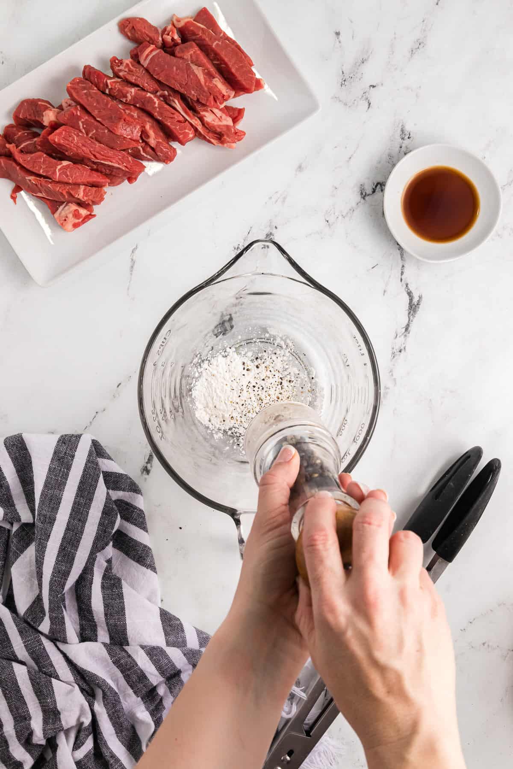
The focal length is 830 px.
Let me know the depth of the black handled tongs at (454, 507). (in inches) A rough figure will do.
around 28 inches
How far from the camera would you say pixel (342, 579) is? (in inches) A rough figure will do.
around 18 inches
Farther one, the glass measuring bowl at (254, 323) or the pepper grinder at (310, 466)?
the glass measuring bowl
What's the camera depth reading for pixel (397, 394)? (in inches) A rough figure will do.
around 30 inches
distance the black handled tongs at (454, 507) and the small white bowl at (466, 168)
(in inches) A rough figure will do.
around 12 inches
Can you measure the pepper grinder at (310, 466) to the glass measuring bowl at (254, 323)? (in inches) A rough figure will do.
around 8 inches
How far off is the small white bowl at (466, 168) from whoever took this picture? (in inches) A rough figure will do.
around 29 inches
